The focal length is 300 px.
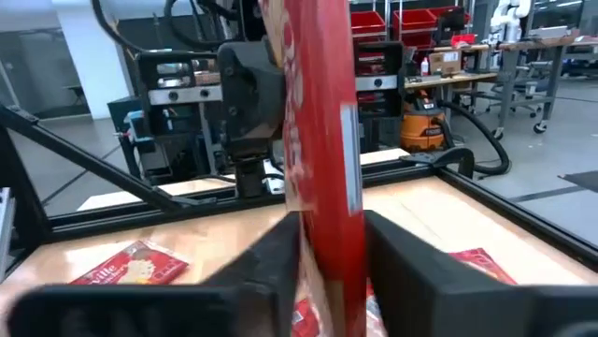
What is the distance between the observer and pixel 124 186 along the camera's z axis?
0.483 metres

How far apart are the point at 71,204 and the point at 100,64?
105.99 inches

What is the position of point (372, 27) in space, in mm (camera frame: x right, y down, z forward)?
(941, -1863, 3930)

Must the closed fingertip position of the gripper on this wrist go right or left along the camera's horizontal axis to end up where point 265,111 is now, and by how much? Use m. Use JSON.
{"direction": "left", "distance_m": 0.029}

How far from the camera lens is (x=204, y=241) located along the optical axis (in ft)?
1.496

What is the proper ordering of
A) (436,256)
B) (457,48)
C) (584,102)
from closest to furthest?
(436,256) < (457,48) < (584,102)

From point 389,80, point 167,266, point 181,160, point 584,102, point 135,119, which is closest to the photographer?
point 389,80

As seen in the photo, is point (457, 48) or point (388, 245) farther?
point (457, 48)

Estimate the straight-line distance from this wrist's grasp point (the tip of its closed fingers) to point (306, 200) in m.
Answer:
0.018

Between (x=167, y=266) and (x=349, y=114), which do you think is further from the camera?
(x=167, y=266)

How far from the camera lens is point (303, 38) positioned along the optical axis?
81mm

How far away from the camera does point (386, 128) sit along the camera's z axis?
2.799m

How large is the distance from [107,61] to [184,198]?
4877 millimetres

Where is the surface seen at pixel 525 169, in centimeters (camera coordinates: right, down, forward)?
(186.2, -0.6, 247.6)

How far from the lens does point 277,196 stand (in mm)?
540

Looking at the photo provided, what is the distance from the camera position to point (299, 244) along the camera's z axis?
0.291ft

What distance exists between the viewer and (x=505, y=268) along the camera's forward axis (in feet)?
1.140

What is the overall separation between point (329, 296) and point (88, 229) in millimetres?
543

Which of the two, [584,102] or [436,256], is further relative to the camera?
[584,102]

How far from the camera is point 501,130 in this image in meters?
3.179

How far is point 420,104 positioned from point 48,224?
2.994 meters

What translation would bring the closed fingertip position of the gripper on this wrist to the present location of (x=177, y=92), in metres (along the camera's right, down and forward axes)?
(-0.092, -0.070, 0.091)

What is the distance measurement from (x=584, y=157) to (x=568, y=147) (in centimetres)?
25.7

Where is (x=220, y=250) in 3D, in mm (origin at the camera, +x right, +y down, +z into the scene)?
(-113, 113, 430)

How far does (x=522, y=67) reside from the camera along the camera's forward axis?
10.185 ft

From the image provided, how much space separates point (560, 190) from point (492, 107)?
6.126 ft

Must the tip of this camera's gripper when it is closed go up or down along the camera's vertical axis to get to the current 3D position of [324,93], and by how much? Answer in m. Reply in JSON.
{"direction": "up", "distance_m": 0.039}
